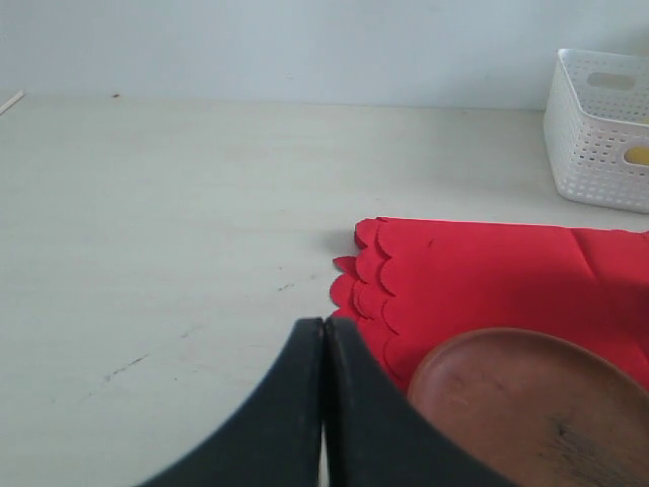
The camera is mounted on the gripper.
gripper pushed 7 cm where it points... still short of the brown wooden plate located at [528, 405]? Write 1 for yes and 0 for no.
1
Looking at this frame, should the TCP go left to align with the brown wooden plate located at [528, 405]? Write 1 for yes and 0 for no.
0
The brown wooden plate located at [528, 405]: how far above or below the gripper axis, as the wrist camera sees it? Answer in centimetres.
12.8 cm down
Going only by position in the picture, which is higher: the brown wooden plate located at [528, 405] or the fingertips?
the fingertips
